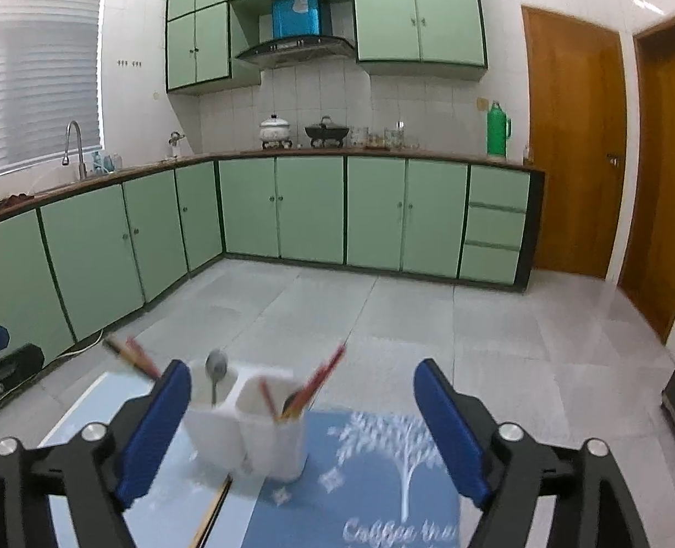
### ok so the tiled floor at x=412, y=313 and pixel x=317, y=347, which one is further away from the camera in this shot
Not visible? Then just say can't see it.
the tiled floor at x=412, y=313

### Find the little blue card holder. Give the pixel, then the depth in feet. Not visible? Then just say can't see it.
can't see it

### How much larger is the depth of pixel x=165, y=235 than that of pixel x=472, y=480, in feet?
5.7 feet

